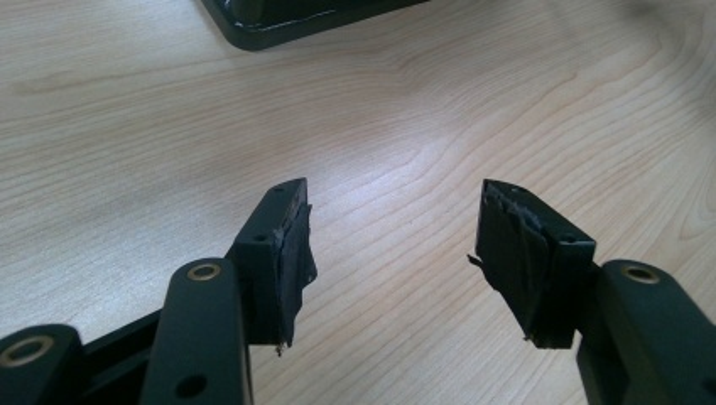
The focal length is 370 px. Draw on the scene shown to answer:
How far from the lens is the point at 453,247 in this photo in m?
0.180

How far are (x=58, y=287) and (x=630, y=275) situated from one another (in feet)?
0.538

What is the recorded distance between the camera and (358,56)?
204mm

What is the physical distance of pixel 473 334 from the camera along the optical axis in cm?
16.7

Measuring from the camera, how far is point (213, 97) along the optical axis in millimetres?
168

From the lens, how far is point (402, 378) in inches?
5.91

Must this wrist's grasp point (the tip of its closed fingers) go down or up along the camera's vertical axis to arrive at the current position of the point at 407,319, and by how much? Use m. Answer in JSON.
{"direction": "down", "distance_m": 0.044}

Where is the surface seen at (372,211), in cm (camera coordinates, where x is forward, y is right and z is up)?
(17.3, 0.7, -0.4)

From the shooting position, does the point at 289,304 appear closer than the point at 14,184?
Yes

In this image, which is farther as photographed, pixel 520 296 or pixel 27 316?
pixel 27 316

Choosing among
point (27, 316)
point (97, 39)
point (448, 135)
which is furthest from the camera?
point (448, 135)

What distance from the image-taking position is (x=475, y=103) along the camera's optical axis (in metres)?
0.220

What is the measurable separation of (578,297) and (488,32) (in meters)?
0.227

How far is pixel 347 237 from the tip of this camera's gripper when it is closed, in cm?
5.4

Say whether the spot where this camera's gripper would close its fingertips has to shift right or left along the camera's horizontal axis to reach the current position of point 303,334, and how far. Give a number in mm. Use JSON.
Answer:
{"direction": "left", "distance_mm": 31}

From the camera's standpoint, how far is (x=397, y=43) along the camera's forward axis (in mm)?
217

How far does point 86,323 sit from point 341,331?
90mm

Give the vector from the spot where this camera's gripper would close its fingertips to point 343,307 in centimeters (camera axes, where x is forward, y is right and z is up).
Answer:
(3.9, -1.6, -3.6)

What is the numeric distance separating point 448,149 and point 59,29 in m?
0.189

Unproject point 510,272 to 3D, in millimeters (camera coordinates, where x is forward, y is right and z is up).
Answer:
(85, 35, -16)

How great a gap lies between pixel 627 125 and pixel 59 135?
333 millimetres

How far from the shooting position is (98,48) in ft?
0.522

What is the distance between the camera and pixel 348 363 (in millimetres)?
146

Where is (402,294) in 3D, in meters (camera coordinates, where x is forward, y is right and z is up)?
(0.163, 0.020, -0.041)

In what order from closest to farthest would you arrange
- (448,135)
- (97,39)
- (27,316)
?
(27,316)
(97,39)
(448,135)

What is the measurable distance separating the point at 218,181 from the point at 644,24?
385 mm

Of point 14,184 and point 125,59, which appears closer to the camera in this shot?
point 14,184
